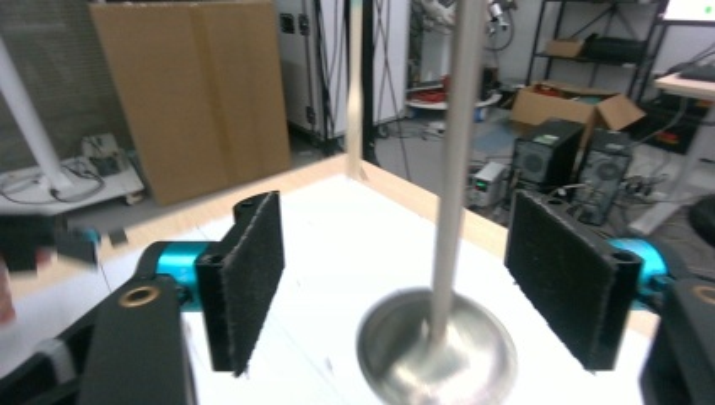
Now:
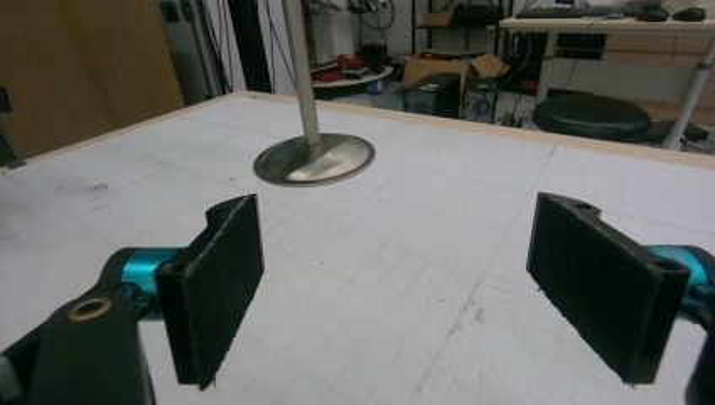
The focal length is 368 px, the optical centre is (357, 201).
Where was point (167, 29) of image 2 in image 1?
[282, 40]
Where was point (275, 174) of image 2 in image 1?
[383, 377]
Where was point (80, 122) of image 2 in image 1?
[191, 126]
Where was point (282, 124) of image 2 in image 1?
[392, 248]
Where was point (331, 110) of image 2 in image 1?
hidden
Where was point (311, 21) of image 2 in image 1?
[421, 36]
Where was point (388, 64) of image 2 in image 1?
[497, 91]
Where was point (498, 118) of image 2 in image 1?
[623, 183]
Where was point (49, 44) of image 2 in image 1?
[178, 54]
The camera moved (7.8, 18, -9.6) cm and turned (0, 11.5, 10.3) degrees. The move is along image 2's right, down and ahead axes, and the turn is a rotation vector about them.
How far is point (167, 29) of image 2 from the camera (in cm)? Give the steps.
Same point in image 1: (282, 40)
Lens distortion: small
With the camera's turn undone = (282, 40) rotated by (0, -11.5, -10.3) degrees = (170, 52)
Disparity in y = 52 - 29 = 23 px
Pixels from centre = 52 - 201 = -149 px
Depth = (focal length × move down - pixels from centre × move ahead) / disparity = (368 × 18 - (-149) × (-9.6)) / 23 = (6624 - 1430.4) / 23 = 5193.6 / 23 = 225.8 cm
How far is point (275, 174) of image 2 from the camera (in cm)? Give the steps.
Same point in image 1: (383, 377)
Lens distortion: small
With the camera's turn undone = (383, 377) rotated by (0, -11.5, -10.3) degrees = (340, 376)
Disparity in y = 376 - 174 = 202 px
Pixels from centre = 376 - 201 = 175 px
Depth = (focal length × move down - pixels from centre × move ahead) / disparity = (368 × 18 - 175 × (-9.6)) / 202 = (6624 - (-1680)) / 202 = 8304 / 202 = 41.1 cm
